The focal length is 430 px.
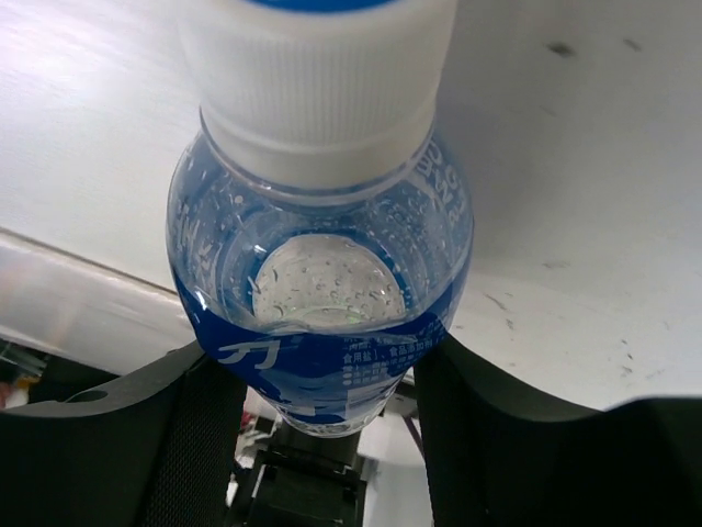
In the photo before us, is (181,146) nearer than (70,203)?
Yes

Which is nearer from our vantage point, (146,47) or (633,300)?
(146,47)

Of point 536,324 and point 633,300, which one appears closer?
point 633,300

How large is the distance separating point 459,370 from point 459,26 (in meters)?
0.071

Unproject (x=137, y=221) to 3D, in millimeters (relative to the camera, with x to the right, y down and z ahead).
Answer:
(-103, -24, 207)

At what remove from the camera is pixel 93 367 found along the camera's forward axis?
32.87 inches

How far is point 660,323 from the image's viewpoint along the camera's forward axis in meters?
0.165

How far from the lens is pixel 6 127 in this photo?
0.164m

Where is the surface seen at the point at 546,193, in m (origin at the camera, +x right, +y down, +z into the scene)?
(0.055, -0.022, 0.121)

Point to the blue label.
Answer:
(320,361)

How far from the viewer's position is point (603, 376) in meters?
0.225

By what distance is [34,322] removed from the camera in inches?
21.48

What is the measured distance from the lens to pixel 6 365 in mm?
860

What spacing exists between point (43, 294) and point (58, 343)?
0.337 meters

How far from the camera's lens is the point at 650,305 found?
0.157 m

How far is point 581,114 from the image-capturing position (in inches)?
3.81

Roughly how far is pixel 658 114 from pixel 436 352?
73mm

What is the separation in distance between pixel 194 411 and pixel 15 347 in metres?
1.003
